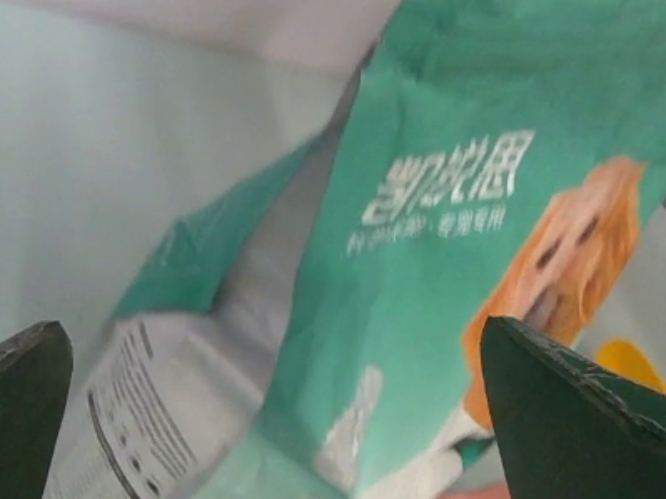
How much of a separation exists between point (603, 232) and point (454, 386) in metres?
0.09

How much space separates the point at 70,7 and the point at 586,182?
604 mm

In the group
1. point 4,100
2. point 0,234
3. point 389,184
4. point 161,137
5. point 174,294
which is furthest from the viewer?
point 161,137

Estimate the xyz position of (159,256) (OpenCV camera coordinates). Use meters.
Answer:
(-0.069, 0.003, 0.279)

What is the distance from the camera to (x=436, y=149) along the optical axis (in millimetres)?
169

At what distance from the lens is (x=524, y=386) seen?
0.418 ft

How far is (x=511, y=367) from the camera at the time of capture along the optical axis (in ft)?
0.44

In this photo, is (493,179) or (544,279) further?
(544,279)

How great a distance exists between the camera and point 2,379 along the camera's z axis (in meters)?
0.11

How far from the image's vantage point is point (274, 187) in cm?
19.2

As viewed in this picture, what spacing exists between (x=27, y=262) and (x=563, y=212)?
376 mm

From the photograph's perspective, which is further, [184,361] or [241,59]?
[241,59]

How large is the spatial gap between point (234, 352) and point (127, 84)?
0.49 metres

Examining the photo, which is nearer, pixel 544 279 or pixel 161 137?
pixel 544 279

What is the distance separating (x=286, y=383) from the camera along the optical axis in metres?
0.18

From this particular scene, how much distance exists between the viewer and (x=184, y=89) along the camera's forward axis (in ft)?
2.27

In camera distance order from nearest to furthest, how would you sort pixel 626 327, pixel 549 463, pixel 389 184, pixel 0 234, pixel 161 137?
pixel 549 463 < pixel 389 184 < pixel 0 234 < pixel 161 137 < pixel 626 327

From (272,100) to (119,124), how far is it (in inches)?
7.16

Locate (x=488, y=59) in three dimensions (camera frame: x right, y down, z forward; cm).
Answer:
(3.2, -4.0, 15.3)

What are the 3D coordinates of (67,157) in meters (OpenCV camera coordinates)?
(-0.215, -0.074, 0.566)

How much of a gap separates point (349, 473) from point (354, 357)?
0.148 feet

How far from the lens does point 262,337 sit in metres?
0.24

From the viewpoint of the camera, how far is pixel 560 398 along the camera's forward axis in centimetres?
11.2
